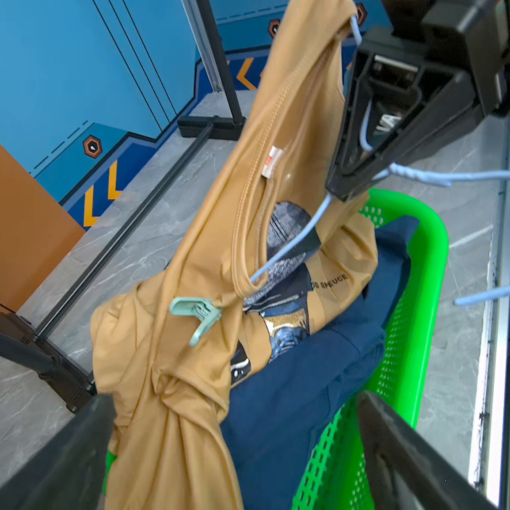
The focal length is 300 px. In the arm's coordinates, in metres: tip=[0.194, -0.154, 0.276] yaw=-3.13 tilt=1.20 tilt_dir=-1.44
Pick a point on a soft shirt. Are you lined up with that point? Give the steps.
Soft shirt: at (190, 438)
Where the gripper would land if lowered vertically: (321, 479)
Offset right in the image ≈ -0.081 m
Offset up in the image ≈ 0.017 m
Image right, in the arm's axes = (cos(yaw), sin(yaw)) = (cos(-3.13), sin(-3.13)) = (-1.000, -0.012)
Image up, in the arm's axes = (-sin(yaw), cos(yaw)) = (0.012, -1.000)
Move = offset right · image right + offset up · image up = -0.081 · (-1.000, -0.012) + 0.017 · (0.012, -1.000) = (0.081, -0.016) m
Goal = tip + move = (0.194, -0.154) + (0.081, -0.016) = (0.275, -0.170) m
Length of the move = √(0.081² + (-0.016)²) = 0.083 m
Lined up (within 0.02 m)? 0.083 ≥ 0.02, so no
